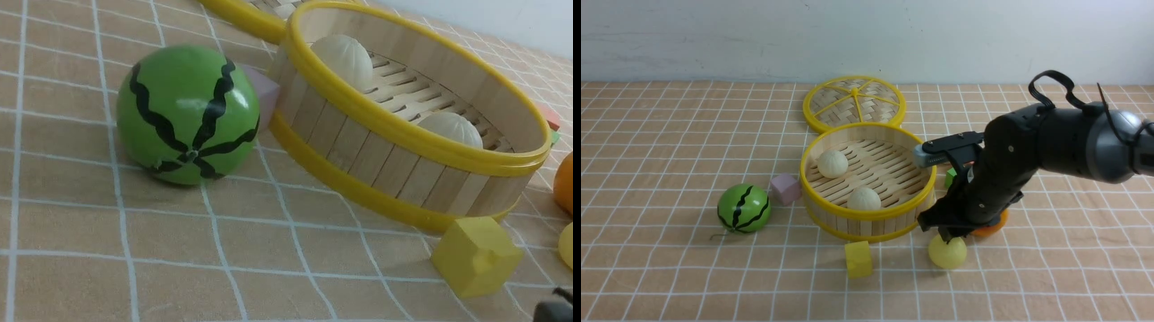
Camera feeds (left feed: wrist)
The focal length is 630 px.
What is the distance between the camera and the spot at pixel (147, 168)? 342 millimeters
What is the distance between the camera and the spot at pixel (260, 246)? 342 millimeters
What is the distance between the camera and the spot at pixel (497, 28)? 914 millimeters
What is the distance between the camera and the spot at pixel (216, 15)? 585 millimeters
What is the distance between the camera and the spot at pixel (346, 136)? 405 millimeters
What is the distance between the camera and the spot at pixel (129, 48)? 471 millimeters
